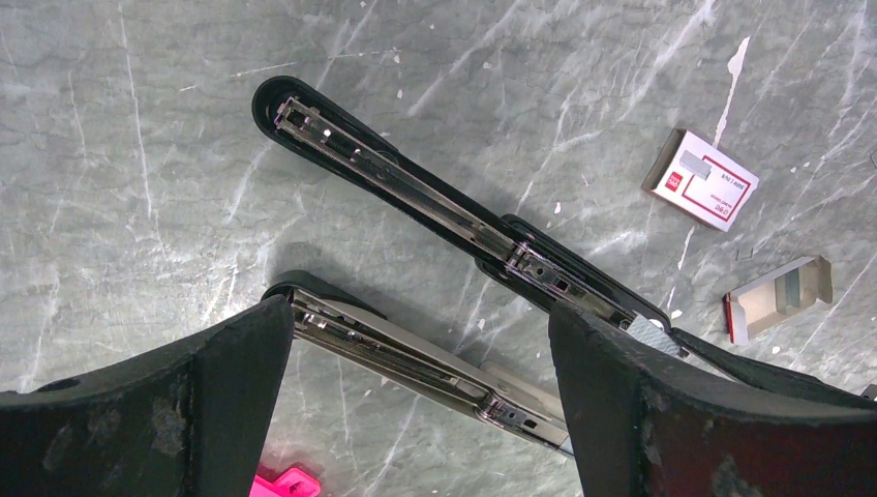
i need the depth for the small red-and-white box 26.5 centimeters
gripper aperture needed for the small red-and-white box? 3.9 centimeters
